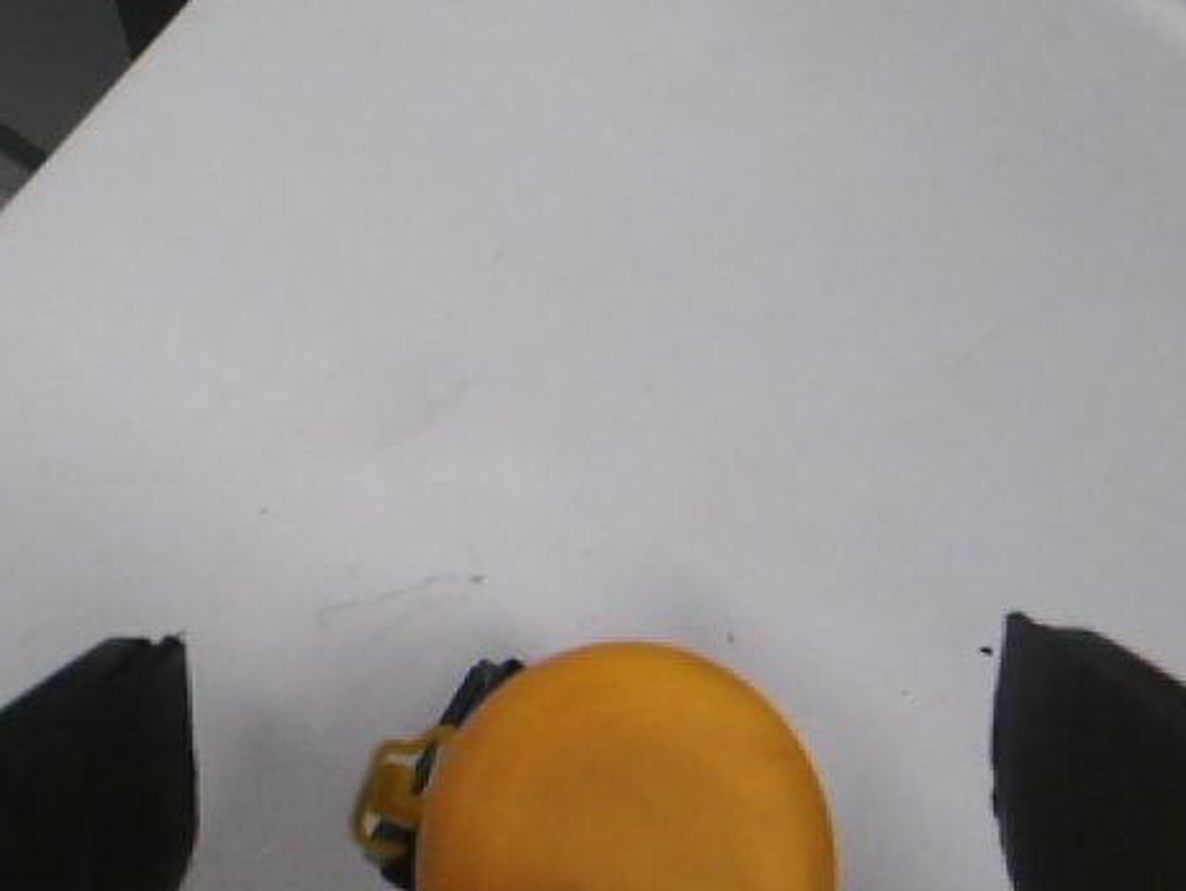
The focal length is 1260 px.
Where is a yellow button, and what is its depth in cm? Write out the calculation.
Position in the image: (627, 879)
Opposite edges: (417, 869), (833, 869)
Size in the image = 833 - 417 = 416 px
True size ≈ 3.8 cm
Distance from the camera = focal length * true size / size in the image = 1260 * 3.8 / 416 = 11.5 cm
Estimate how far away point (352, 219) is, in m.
0.20
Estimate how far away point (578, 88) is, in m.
0.22
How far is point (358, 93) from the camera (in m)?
0.21
